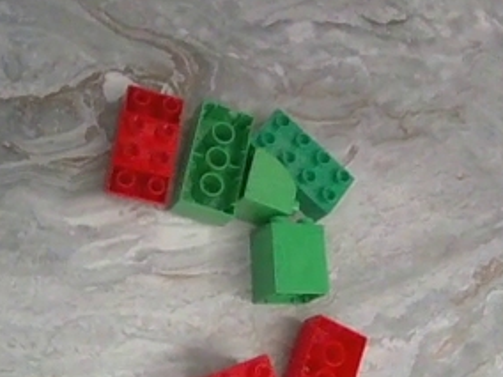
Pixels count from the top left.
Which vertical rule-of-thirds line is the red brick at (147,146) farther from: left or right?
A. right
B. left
A
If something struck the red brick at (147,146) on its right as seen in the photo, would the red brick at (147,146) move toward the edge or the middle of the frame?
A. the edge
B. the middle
A
